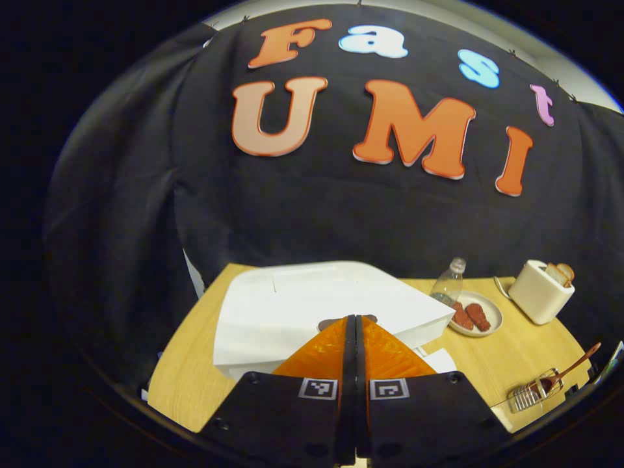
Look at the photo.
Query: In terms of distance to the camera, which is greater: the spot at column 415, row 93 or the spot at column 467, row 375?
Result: The spot at column 415, row 93
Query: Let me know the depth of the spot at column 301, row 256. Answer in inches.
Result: Approx. 28.3 in
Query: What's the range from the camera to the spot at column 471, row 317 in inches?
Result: Approx. 14.3 in
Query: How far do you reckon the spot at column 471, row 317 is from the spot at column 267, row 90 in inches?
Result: Approx. 36.4 in
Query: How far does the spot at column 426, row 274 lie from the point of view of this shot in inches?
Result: Approx. 25.6 in
